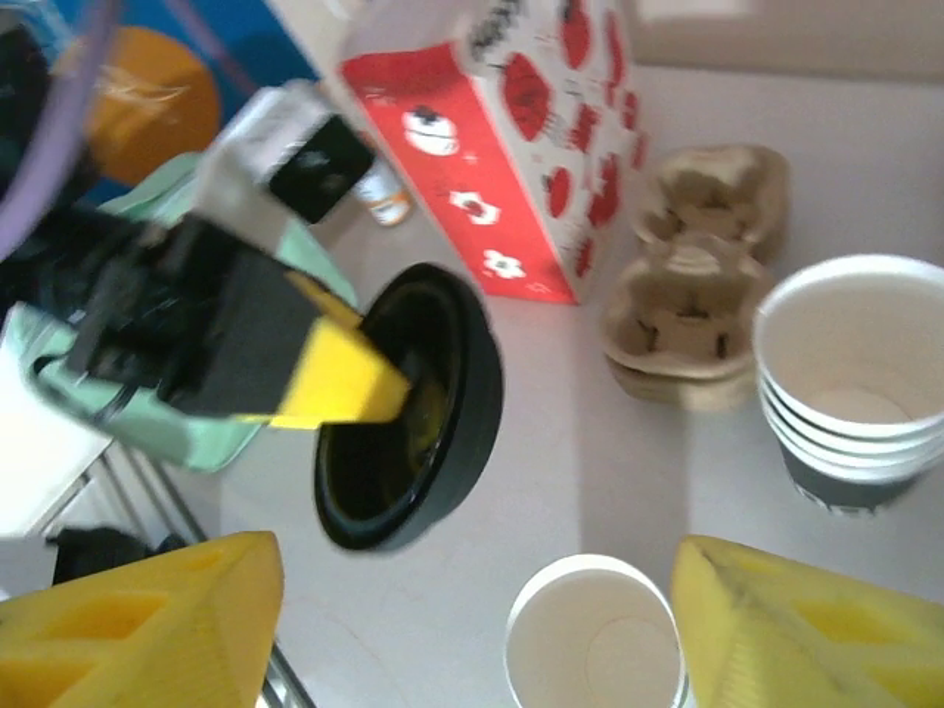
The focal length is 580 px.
Q: With equal real widths, which would appear wider in the image: the lid or the brown pulp carrier?
A: The lid
Q: Should someone push the brown pulp carrier rightward, as the camera sees it, to bring it within the gripper's reach?
A: No
Q: Starting your eye at the lid in the image and moving it to the brown pulp carrier, does your gaze move right or left?
A: Right
Q: If a banner gradually covered the image from the top down, which of the brown pulp carrier or the lid would be hidden first?
A: The brown pulp carrier
Q: With a dark bar growing down from the image's top, would the brown pulp carrier stay uncovered longer than the lid?
A: No
